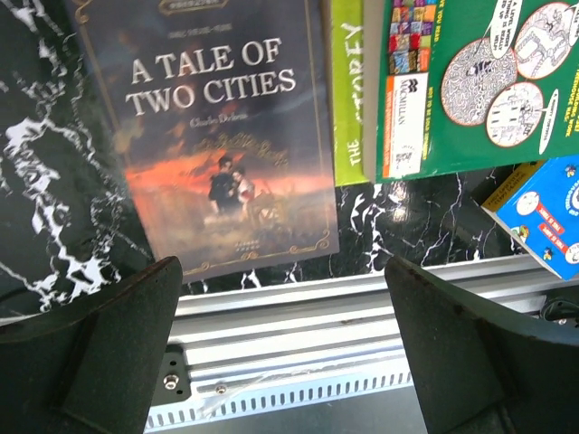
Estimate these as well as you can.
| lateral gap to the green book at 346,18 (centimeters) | right by 3.6 |
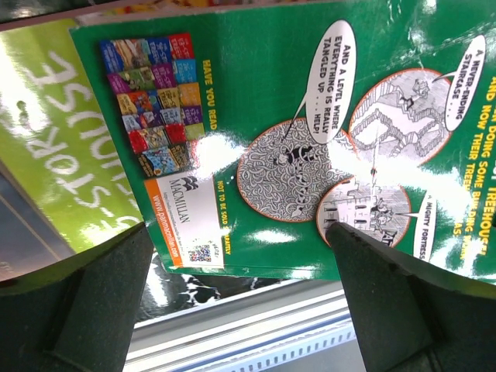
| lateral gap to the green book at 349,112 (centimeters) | right by 4.1 |
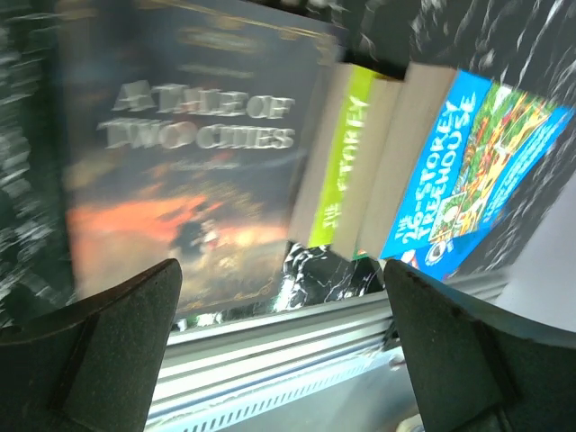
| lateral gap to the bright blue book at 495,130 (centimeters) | right by 15.6 |
